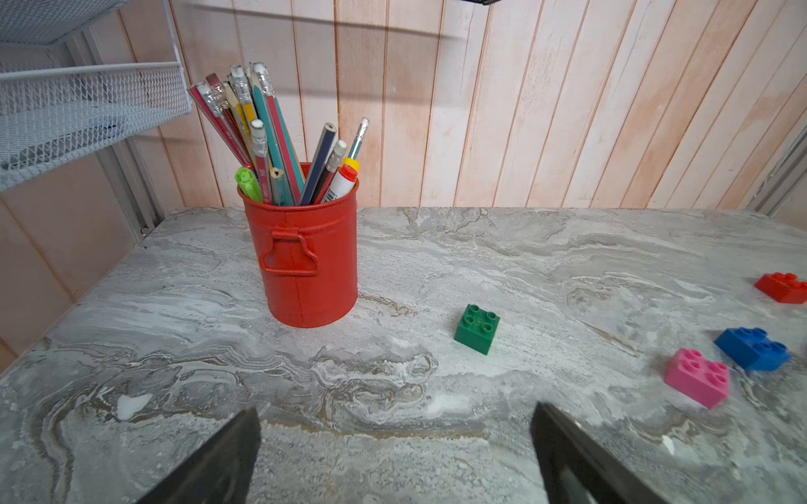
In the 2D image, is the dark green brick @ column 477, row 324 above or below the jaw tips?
Above

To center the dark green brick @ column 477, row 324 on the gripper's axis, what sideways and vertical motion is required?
Right by 7.4 cm, then down by 7.8 cm

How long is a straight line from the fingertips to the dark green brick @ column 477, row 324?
17.7 cm

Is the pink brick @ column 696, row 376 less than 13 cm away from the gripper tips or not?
No

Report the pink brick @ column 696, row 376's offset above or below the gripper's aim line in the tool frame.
Down by 9.6 cm

